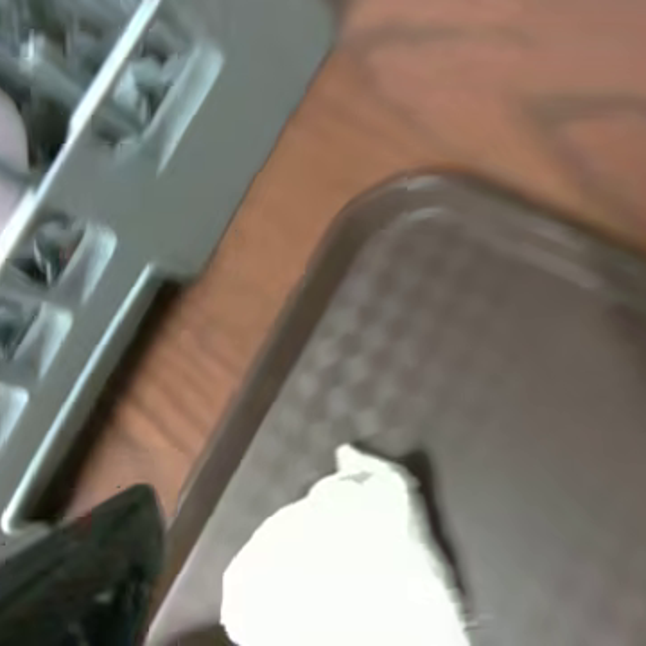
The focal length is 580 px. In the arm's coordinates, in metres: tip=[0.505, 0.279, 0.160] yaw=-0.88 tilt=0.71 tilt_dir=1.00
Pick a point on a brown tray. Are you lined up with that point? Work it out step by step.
Brown tray: at (643, 395)
Where the gripper would land if lowered straight down: (501, 491)
Gap right in the image ~ 0.060 m
Gap up in the image ~ 0.040 m
Image right, in the arm's axes = (cos(yaw), sin(yaw)) = (cos(-0.88), sin(-0.88)) = (0.637, -0.771)
Image up, in the arm's axes = (-sin(yaw), cos(yaw)) = (0.771, 0.637)
Move = gap right * image right + gap up * image up = 0.060 * (0.637, -0.771) + 0.040 * (0.771, 0.637) = (0.069, -0.021) m
Target = tip + move = (0.505, 0.279) + (0.069, -0.021) = (0.574, 0.258) m
Length of the move = sqrt(0.069**2 + (-0.021)**2) = 0.072 m
Lined up (within 0.02 m)? 0.072 >= 0.02, so no
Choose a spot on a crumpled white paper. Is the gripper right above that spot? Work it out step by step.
Crumpled white paper: at (336, 566)
Where the gripper would land if lowered straight down: (501, 491)
Gap right in the image ~ -0.068 m
Gap up in the image ~ -0.031 m
Image right, in the arm's axes = (cos(yaw), sin(yaw)) = (cos(-0.88), sin(-0.88)) = (0.637, -0.771)
Image up, in the arm's axes = (-sin(yaw), cos(yaw)) = (0.771, 0.637)
Move = gap right * image right + gap up * image up = -0.068 * (0.637, -0.771) + (-0.031) * (0.771, 0.637) = (-0.067, 0.033) m
Target = tip + move = (0.505, 0.279) + (-0.067, 0.033) = (0.438, 0.312) m
Length of the move = sqrt((-0.067)**2 + 0.033**2) = 0.075 m
Lined up (within 0.02 m)? 0.075 >= 0.02, so no
